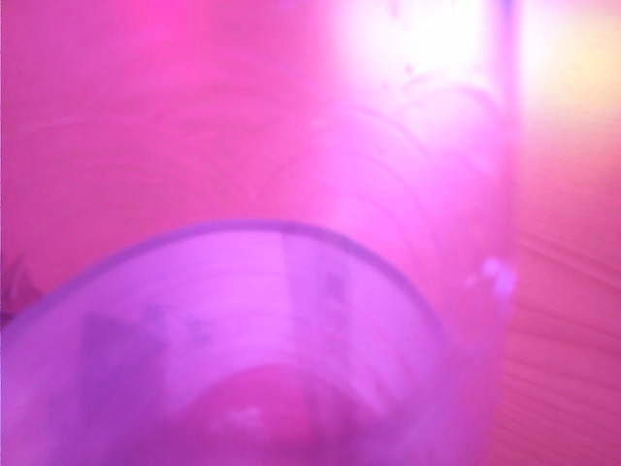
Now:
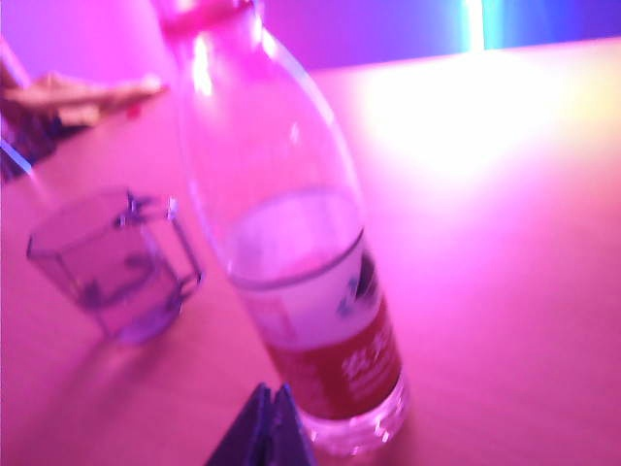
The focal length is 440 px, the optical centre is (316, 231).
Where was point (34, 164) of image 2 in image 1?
out of view
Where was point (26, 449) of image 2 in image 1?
out of view
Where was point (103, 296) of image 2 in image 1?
out of view
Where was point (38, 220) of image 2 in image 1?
out of view
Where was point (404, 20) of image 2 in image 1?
out of view
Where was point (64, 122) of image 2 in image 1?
out of view
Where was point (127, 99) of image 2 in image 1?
out of view
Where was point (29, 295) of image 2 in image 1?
out of view
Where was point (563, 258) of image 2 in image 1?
out of view
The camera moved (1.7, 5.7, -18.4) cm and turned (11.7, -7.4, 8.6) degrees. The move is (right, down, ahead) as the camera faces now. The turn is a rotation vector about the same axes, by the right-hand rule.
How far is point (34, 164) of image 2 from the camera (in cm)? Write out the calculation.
Match in image 1: out of view, so can't triangulate
Depth by eye ~ 85.0 cm
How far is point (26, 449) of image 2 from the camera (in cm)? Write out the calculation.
Match in image 1: out of view, so can't triangulate
Depth by eye ~ 30.3 cm
